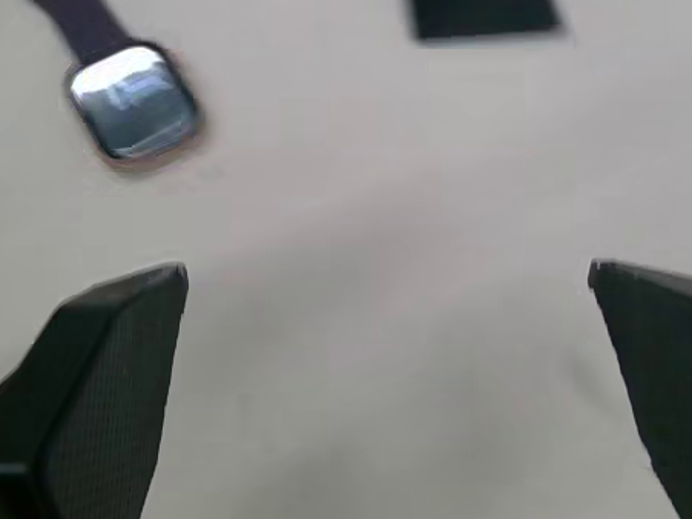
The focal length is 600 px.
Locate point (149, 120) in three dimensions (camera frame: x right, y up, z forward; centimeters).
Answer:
(-6.3, 4.5, 18.9)

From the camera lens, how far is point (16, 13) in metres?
0.21

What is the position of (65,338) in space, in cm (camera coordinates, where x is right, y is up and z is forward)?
(-3.3, -0.9, 6.9)

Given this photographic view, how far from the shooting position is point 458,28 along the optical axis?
0.21 meters

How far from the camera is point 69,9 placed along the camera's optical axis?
212 mm

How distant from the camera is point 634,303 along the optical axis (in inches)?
3.66

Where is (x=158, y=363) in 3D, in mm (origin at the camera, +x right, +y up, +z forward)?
(-27, -15, 88)

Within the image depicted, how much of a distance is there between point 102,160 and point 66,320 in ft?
0.43

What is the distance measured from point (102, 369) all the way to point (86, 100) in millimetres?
151

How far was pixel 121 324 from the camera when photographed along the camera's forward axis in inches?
2.88

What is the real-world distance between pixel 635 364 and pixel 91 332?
7.8cm

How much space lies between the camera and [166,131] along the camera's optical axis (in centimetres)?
18.8

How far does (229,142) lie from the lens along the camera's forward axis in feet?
0.64

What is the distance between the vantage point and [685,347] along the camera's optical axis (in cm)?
7.8

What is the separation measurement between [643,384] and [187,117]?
0.15 m

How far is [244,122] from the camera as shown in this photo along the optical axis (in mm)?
198
